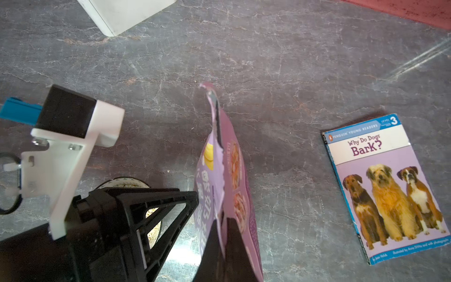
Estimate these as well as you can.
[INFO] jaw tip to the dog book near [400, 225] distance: 15.1 in
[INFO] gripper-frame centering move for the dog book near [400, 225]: 12.5 in right, 6.7 in down
